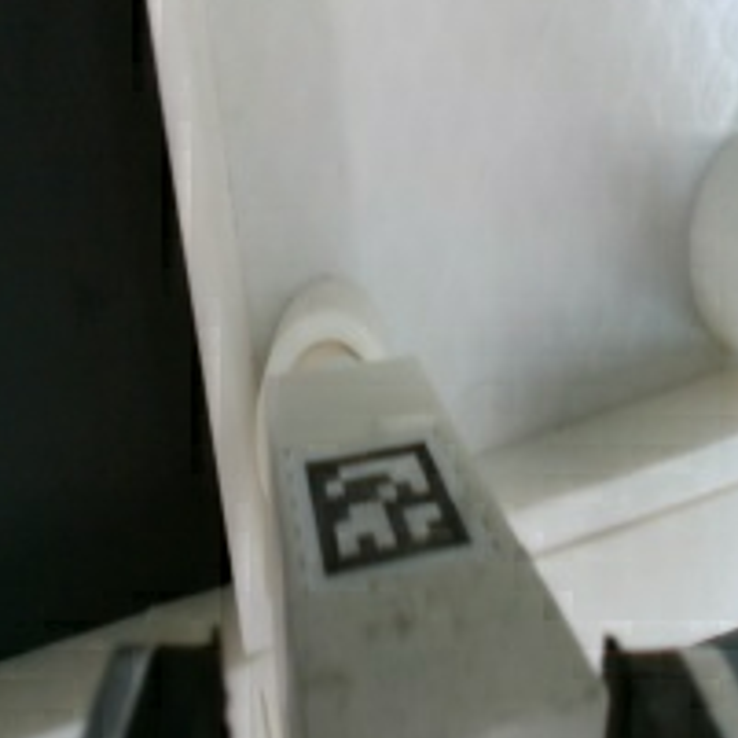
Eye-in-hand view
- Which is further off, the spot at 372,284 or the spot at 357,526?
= spot at 372,284
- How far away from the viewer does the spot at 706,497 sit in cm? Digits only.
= 13.7
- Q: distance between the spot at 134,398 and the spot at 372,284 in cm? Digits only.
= 6.6
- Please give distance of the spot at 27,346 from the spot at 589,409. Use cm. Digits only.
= 15.1
